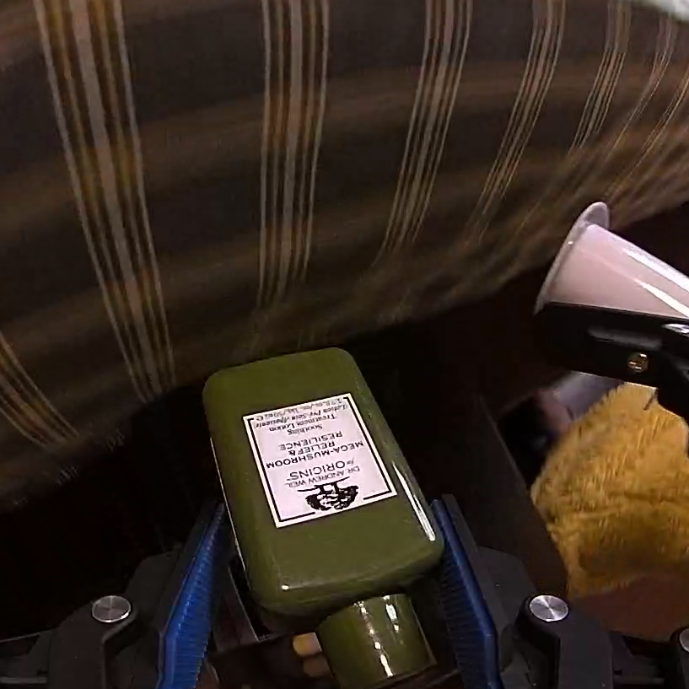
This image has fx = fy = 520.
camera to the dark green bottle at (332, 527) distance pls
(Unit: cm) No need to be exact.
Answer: About 10 centimeters.
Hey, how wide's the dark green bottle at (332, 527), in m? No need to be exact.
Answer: Approximately 0.04 meters.
